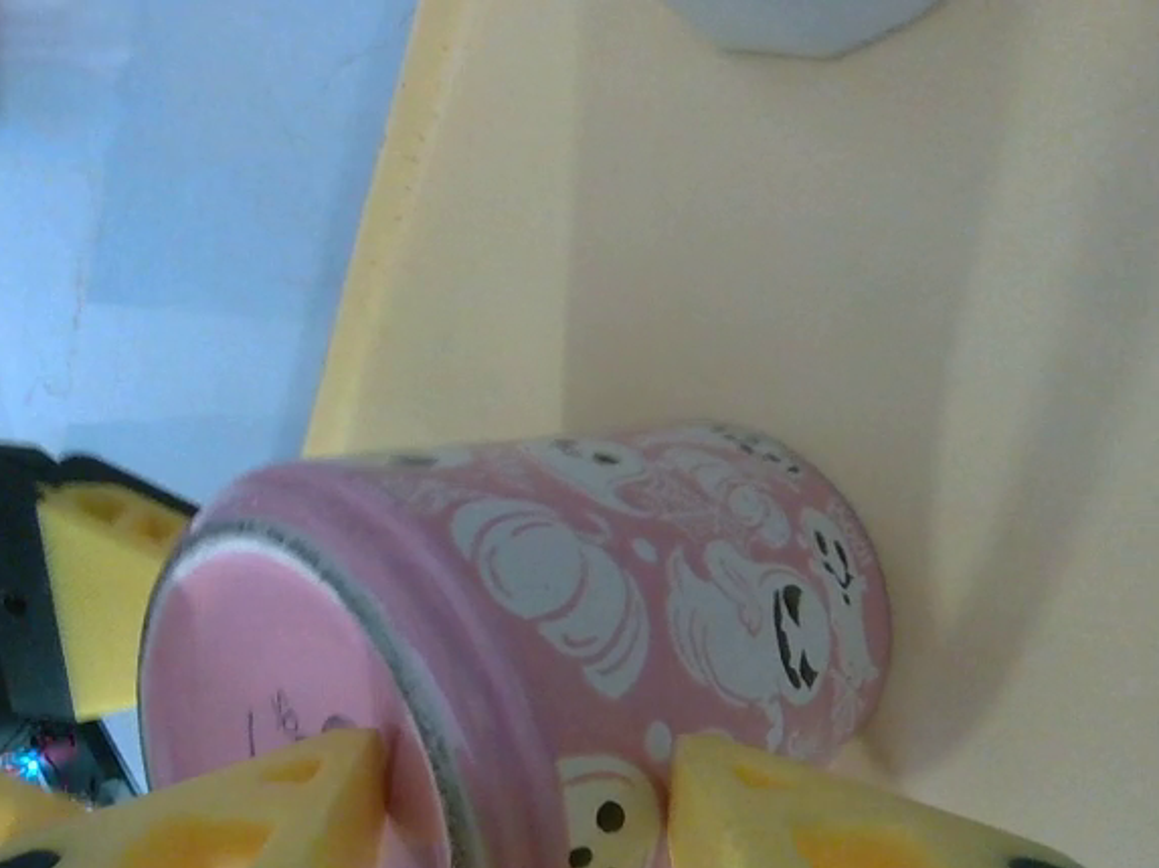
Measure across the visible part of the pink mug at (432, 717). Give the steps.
Real span ≈ 13.0 cm
Opposite edges: (146, 744), (883, 675)
Apparent span = √((883 − 146)² + (744 − 675)²) = 740 px
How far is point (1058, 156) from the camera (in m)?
0.136
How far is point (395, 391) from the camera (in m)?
0.253
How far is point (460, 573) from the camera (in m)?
0.084
